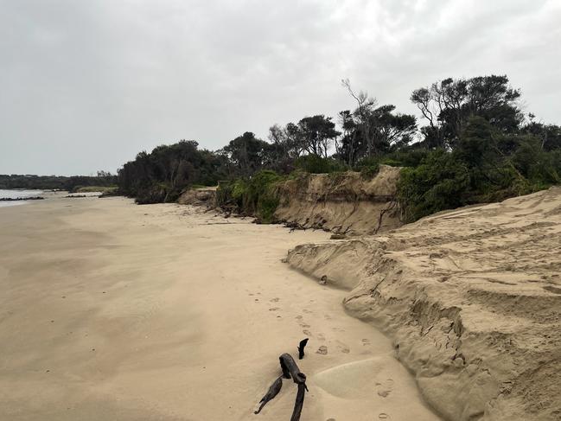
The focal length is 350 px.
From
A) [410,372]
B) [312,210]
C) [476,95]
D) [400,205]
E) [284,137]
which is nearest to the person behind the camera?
[410,372]

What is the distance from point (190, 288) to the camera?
19.9ft

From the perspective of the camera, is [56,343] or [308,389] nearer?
[308,389]

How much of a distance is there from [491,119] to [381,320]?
29.9 meters

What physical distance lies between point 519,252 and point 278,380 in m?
3.25

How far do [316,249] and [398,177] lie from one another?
514 cm

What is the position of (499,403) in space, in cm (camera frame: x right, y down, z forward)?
(134, 118, 216)

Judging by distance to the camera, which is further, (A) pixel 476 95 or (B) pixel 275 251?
(A) pixel 476 95

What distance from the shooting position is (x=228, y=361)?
140 inches

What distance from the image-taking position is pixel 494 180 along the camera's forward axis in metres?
8.48

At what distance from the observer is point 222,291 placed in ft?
18.9

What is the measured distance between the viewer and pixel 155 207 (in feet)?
92.6

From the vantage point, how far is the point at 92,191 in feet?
261

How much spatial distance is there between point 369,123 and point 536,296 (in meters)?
32.7

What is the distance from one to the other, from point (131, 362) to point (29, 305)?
10.2 ft

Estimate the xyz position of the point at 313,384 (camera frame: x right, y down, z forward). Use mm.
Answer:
(278, 1473, 2975)

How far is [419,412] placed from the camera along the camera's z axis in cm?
257

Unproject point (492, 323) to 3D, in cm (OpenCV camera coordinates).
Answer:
(164, 88, 272)

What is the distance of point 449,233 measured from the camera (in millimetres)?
5437

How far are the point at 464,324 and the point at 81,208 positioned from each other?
3118 centimetres

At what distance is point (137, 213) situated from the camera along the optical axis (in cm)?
2356

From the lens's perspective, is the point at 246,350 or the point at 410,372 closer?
the point at 410,372

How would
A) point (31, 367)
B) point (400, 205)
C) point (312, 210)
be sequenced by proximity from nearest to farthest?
point (31, 367), point (400, 205), point (312, 210)
